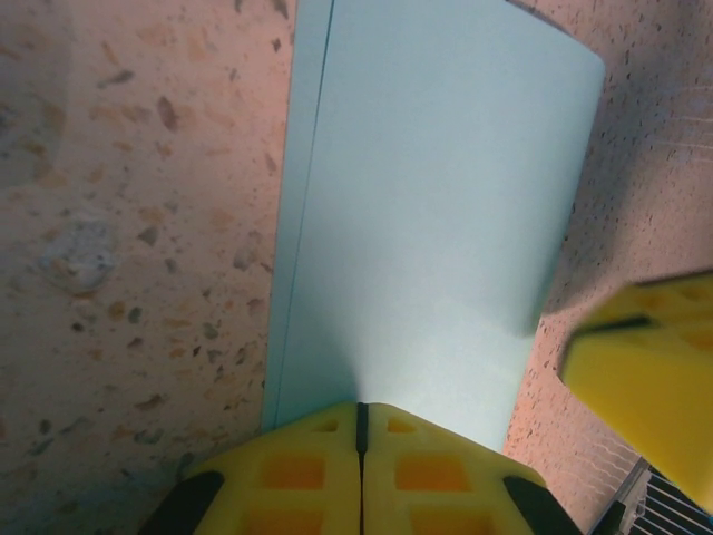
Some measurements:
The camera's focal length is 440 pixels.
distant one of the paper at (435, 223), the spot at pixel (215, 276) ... The paper at (435, 223)
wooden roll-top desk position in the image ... Wooden roll-top desk not found
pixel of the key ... Key not found
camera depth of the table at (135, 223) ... 53 mm
